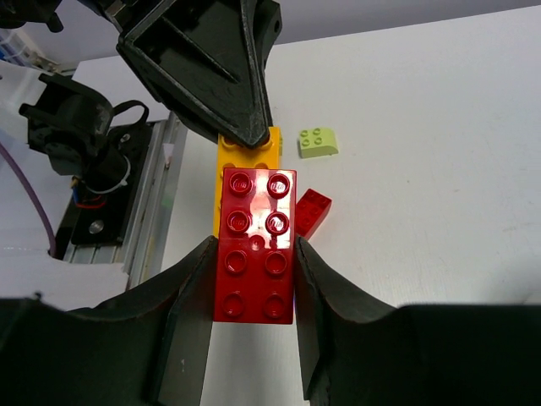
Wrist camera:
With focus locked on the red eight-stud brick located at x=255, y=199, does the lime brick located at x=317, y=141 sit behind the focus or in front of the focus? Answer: behind the focus
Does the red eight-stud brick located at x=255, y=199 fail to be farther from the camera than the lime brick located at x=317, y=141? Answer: yes
